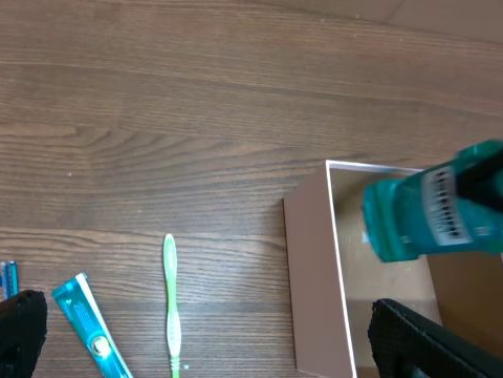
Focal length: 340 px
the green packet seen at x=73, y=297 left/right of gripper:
left
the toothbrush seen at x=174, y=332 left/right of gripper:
left
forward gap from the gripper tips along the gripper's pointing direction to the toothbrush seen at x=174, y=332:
16.0 cm
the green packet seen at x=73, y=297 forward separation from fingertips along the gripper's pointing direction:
17.1 cm
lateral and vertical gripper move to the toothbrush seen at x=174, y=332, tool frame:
left 3.0 cm, then down 19.2 cm
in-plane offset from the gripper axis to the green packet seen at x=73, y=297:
left 12.5 cm, then down 15.9 cm
